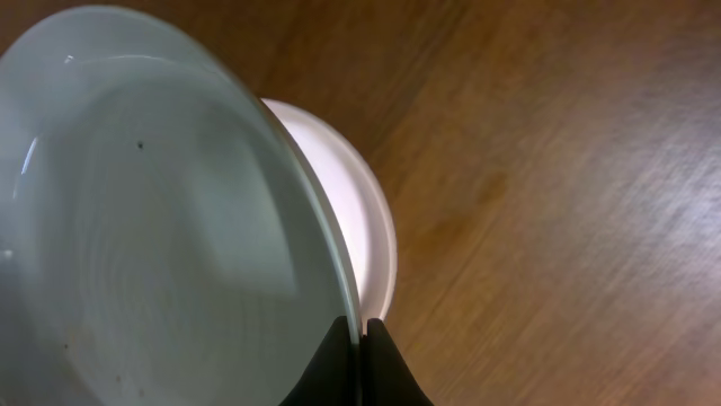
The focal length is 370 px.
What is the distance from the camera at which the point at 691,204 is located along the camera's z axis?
7.48 inches

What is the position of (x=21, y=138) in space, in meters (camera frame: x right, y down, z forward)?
(-0.134, -0.025, 0.145)

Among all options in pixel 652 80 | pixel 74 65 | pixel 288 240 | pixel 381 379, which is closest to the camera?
pixel 381 379

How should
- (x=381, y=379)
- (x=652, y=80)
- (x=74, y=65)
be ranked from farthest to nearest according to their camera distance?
(x=652, y=80), (x=74, y=65), (x=381, y=379)

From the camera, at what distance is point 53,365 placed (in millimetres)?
163

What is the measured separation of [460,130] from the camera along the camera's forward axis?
0.212 m

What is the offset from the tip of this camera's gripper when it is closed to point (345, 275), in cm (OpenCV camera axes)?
(-0.3, -1.5, 0.3)

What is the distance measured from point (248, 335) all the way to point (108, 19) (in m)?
0.111

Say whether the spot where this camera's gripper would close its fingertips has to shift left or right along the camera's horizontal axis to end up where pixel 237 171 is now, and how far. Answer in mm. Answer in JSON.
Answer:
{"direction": "left", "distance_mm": 35}

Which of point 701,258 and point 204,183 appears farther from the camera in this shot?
point 701,258

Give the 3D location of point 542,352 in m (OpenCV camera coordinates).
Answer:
(0.109, 0.089, 0.214)

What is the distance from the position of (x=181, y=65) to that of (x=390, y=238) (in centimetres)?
14.8

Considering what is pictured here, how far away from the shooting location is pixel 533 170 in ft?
0.673

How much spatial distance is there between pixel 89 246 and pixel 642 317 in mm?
276

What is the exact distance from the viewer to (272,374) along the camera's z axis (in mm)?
118

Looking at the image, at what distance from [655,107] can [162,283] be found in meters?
0.247

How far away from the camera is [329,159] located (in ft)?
0.719

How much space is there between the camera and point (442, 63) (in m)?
0.210

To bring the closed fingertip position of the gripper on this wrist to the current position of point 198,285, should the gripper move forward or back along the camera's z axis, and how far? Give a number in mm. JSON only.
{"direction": "forward", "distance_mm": 29}

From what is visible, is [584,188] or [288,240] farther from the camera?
[584,188]

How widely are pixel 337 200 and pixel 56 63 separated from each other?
5.59 inches

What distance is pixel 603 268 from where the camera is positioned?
202mm

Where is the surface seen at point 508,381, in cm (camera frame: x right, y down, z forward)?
(9.2, 10.9, 21.9)

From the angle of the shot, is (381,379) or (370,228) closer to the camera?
(381,379)

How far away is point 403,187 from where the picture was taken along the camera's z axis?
8.73 inches

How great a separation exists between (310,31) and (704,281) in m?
0.261

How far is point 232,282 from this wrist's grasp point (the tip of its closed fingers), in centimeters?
4.6
